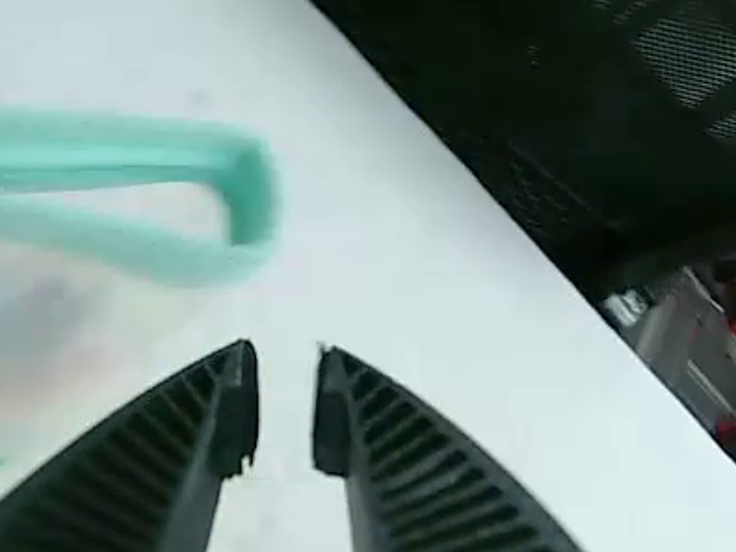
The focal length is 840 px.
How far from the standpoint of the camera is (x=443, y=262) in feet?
1.501

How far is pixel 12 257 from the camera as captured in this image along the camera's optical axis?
328 mm

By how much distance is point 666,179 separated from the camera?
0.606m

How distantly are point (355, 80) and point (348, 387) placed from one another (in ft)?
1.236

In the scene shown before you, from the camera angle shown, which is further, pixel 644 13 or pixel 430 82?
pixel 430 82

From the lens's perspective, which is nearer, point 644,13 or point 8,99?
point 8,99

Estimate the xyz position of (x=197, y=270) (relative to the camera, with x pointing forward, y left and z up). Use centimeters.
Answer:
(37.2, 7.6, 0.2)

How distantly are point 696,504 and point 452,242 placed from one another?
0.199m

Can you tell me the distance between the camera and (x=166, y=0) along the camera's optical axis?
0.428 metres

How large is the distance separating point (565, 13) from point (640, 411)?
0.254 m

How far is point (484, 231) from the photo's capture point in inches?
19.14

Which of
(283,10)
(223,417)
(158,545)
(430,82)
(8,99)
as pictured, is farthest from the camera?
(430,82)

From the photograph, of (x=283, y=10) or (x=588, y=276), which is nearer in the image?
(x=283, y=10)

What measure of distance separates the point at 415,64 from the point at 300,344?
1.114 ft

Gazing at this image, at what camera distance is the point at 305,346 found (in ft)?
1.270

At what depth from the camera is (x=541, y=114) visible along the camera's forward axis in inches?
24.59

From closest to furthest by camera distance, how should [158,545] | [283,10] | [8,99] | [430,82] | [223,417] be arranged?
1. [158,545]
2. [223,417]
3. [8,99]
4. [283,10]
5. [430,82]

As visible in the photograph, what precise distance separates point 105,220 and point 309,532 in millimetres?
158

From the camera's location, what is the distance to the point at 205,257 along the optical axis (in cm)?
37.7

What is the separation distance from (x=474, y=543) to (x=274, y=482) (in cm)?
27.1

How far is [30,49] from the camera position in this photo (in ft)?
1.218

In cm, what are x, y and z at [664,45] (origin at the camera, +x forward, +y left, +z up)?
(51.6, -18.0, 14.0)

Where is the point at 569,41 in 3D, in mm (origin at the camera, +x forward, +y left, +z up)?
(565, -135, 157)
